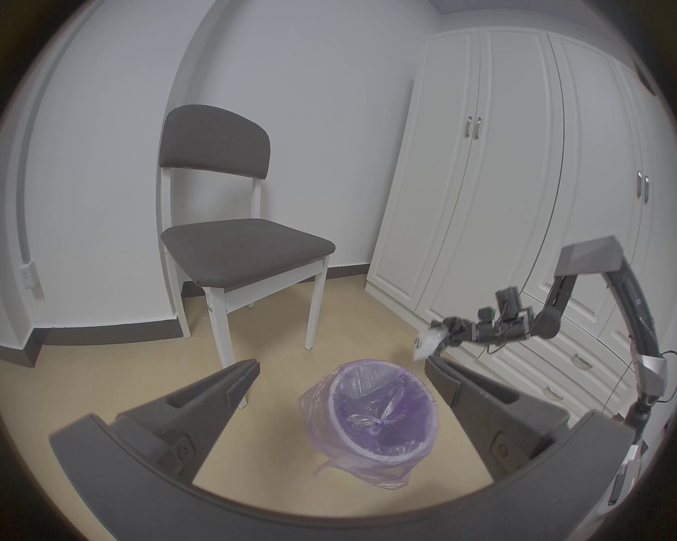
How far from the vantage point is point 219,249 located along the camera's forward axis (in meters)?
0.321

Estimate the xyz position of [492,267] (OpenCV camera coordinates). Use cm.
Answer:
(63.7, -2.0, 61.2)

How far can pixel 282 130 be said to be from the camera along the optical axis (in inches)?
27.40

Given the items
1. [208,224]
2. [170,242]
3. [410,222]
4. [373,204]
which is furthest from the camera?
[373,204]

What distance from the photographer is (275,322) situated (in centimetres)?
78.4

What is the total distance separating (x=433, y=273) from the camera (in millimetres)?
838

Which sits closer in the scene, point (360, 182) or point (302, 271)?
point (302, 271)

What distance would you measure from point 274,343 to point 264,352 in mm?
57

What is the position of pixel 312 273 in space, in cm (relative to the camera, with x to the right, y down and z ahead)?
(-7.1, 0.4, 51.0)

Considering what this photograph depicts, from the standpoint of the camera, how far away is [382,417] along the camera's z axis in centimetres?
35.3

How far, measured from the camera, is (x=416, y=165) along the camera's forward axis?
82.8 centimetres

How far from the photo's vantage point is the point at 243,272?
0.276 metres

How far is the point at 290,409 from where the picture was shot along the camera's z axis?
452 mm

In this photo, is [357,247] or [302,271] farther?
[357,247]

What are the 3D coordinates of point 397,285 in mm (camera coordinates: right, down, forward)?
(344, 76, 1015)

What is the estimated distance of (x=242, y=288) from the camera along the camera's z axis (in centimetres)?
30.9

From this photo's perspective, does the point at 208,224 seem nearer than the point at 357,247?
Yes

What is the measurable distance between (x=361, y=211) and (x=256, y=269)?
1.026 m

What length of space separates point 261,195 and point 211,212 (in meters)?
0.244

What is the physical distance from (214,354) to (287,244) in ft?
1.640

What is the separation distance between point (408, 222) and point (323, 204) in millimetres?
484

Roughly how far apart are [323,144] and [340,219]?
45.4 centimetres

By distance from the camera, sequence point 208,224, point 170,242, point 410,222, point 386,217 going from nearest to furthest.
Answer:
point 170,242 < point 208,224 < point 410,222 < point 386,217
